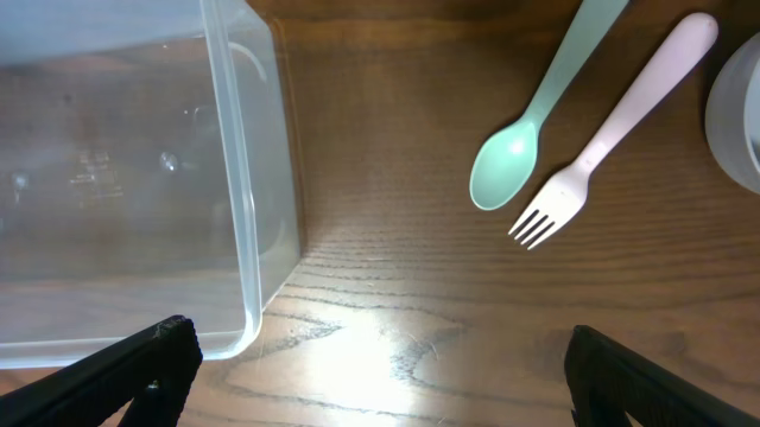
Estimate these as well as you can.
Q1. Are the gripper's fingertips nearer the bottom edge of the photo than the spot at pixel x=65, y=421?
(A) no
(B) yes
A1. (A) no

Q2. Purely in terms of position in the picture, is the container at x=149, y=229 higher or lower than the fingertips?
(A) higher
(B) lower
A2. (A) higher

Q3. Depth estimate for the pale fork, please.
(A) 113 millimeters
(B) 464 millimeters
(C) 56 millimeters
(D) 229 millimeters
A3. (D) 229 millimeters

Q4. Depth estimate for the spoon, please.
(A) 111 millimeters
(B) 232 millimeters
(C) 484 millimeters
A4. (B) 232 millimeters

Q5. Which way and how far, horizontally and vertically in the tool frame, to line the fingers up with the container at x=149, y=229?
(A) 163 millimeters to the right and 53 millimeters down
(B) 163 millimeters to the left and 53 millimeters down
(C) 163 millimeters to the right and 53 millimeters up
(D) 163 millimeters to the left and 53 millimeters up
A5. (B) 163 millimeters to the left and 53 millimeters down

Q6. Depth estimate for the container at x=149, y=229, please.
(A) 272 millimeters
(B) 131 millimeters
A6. (A) 272 millimeters

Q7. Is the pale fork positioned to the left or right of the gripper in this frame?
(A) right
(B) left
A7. (A) right

